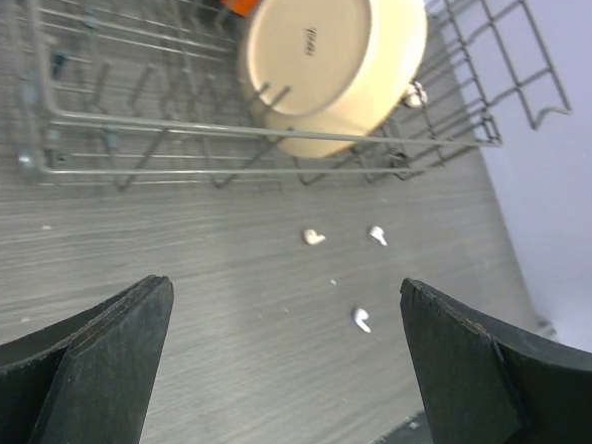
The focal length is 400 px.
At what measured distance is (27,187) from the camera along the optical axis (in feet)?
1.023

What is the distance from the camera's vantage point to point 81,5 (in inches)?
14.66

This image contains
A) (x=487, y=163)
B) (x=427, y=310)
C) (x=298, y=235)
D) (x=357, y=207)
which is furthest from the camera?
(x=487, y=163)

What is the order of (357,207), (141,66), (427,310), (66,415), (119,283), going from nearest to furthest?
(66,415)
(427,310)
(119,283)
(141,66)
(357,207)

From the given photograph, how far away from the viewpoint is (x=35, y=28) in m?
0.194

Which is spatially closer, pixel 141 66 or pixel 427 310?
pixel 427 310

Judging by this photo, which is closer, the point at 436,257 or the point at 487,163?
the point at 436,257

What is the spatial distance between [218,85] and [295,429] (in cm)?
37.7

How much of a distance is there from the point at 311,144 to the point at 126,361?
297 millimetres

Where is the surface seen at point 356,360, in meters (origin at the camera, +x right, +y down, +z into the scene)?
(0.072, 0.166, 0.467)

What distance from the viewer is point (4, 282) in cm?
28.5

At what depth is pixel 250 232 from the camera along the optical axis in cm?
42.7

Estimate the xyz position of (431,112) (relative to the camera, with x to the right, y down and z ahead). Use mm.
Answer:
(255, -207, 748)

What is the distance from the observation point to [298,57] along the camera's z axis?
36.5 cm

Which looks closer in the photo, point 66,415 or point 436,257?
point 66,415

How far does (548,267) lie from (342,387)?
58.2 centimetres

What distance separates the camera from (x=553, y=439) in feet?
0.206

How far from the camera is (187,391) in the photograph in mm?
340

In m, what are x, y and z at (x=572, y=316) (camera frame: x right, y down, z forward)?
(0.547, 0.188, 0.773)

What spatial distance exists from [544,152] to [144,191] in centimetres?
76.2

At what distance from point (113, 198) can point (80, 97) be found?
0.096 m

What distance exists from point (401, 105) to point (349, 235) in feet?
0.976

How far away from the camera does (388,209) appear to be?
1.917ft
